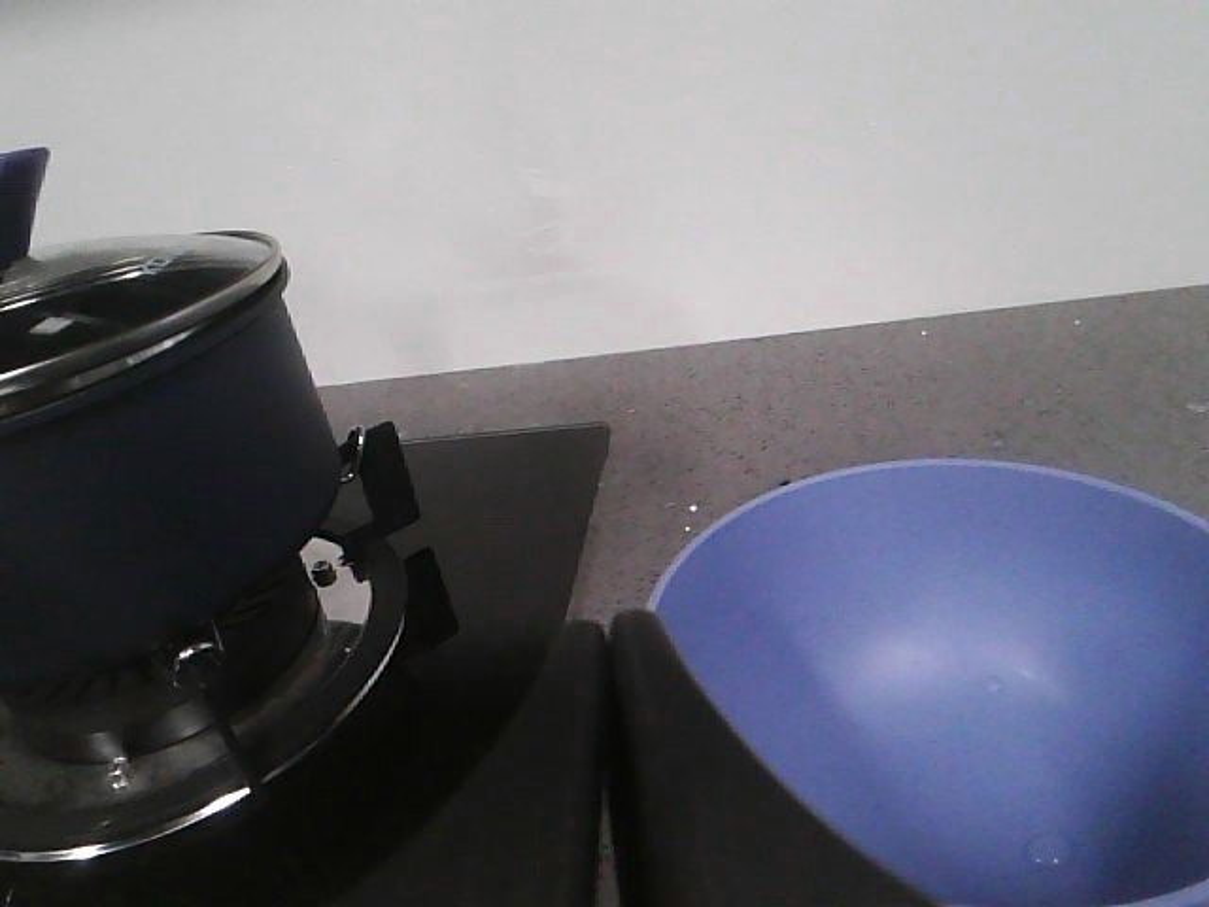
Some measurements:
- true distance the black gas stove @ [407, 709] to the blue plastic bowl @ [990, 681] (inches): 8
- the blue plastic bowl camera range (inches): 11
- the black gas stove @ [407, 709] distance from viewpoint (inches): 13
